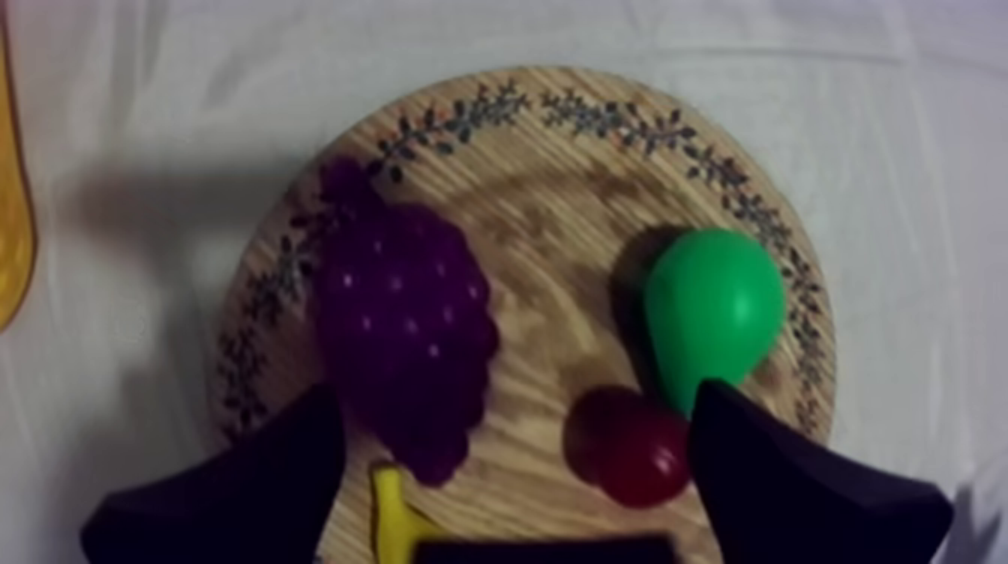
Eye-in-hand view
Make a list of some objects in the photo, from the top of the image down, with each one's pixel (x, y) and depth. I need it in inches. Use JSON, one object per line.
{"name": "round wooden plate", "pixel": [563, 183], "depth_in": 10.7}
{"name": "yellow plastic object", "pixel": [17, 230], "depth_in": 7.5}
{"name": "green toy pear", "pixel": [714, 306], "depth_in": 9.0}
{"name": "purple toy grapes", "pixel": [407, 332], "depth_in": 8.1}
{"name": "red toy cherry", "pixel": [641, 462], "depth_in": 9.4}
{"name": "yellow plastic object", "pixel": [399, 527], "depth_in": 9.3}

